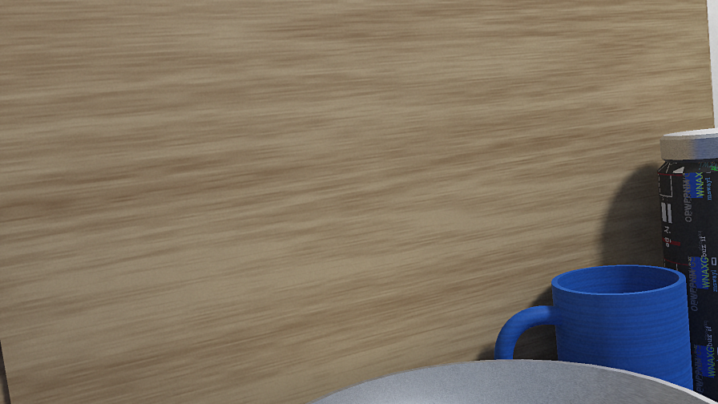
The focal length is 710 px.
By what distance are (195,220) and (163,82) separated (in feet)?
0.203

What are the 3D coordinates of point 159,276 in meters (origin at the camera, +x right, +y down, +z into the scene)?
(-0.088, 0.033, 0.312)

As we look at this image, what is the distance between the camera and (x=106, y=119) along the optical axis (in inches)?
11.82

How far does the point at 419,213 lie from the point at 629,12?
0.186 meters

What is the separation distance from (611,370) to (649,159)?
16.7 cm

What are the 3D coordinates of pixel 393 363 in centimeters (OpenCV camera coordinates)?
(1.8, 8.3, 36.6)

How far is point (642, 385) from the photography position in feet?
1.020

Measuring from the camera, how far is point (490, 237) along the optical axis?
38.9 cm

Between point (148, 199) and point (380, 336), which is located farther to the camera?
point (380, 336)

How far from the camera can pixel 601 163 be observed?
422mm

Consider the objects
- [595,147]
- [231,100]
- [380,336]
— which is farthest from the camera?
[595,147]

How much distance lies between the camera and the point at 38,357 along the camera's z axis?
29.3cm

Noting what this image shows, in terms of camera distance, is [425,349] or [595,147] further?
[595,147]

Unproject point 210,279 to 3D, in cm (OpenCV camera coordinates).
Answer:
(-6.7, 3.5, 32.2)

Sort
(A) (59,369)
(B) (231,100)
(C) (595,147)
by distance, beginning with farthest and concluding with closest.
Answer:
(C) (595,147) > (B) (231,100) > (A) (59,369)

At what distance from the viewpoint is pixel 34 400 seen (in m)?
0.293

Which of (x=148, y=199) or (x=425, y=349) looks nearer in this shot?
(x=148, y=199)

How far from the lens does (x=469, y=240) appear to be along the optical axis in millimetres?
383

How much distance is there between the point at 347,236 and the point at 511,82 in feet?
0.420

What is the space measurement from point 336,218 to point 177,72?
101 mm

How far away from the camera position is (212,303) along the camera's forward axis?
1.061 ft

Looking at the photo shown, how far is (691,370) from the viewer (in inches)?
14.42

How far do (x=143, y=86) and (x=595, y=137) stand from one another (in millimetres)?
258
